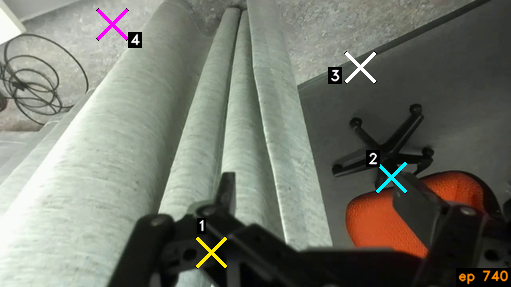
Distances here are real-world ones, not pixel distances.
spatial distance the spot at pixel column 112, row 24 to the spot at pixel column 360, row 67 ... 1.19 metres
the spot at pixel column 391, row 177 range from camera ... 1.57 metres
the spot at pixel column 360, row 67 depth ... 1.44 metres
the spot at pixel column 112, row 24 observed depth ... 1.35 metres
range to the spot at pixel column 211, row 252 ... 0.12 metres
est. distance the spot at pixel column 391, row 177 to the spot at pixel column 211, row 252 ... 1.63 metres
